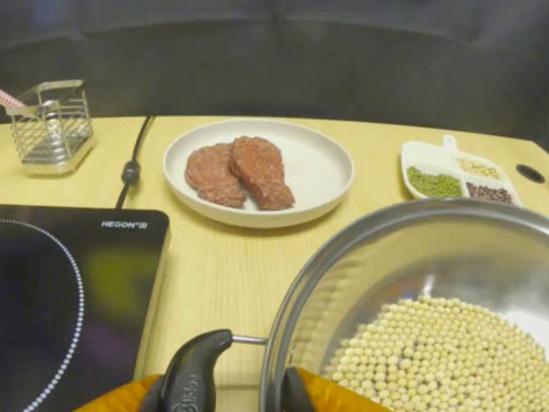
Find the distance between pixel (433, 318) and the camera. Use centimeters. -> It's roughly 22.8cm from the lens.
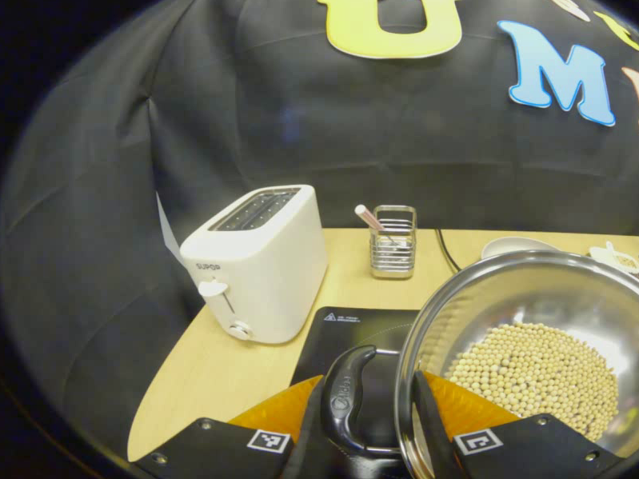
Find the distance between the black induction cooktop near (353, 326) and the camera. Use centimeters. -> It's roughly 29.6cm from the lens.
